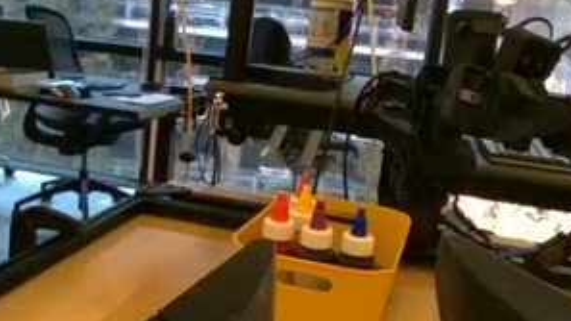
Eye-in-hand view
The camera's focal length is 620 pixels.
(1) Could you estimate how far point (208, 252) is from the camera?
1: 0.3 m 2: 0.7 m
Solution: 2: 0.7 m
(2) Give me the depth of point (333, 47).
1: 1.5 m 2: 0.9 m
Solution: 1: 1.5 m
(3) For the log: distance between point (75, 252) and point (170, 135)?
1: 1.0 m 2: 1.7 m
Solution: 2: 1.7 m
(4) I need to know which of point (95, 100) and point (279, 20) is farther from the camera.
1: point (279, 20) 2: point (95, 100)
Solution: 1: point (279, 20)
